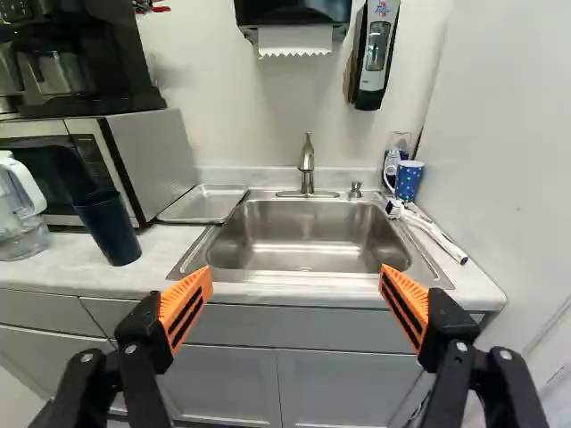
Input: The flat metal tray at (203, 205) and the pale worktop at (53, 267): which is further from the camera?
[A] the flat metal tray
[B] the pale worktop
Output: [A]
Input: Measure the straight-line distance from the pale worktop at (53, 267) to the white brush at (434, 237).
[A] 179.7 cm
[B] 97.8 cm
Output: [B]
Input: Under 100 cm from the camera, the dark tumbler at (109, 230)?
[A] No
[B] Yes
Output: [B]
